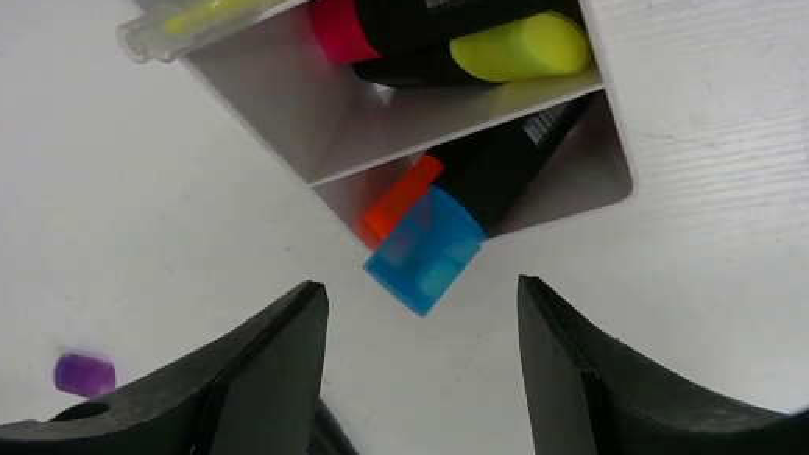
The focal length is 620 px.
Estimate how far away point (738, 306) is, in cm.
29.8
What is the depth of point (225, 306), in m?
0.340
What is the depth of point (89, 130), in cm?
29.6
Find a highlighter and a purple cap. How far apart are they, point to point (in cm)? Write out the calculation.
Highlighter: pixel (448, 223), depth ≈ 19.4 cm
Purple cap: pixel (88, 377), depth ≈ 36.4 cm
Difference across the image ≈ 23.4 cm
Depth difference = 36.4 - 19.4 = 17.0 cm
Total distance = sqrt(difference across the image^2 + depth difference^2) = sqrt(23.4^2 + 17.0^2) = 28.9 cm
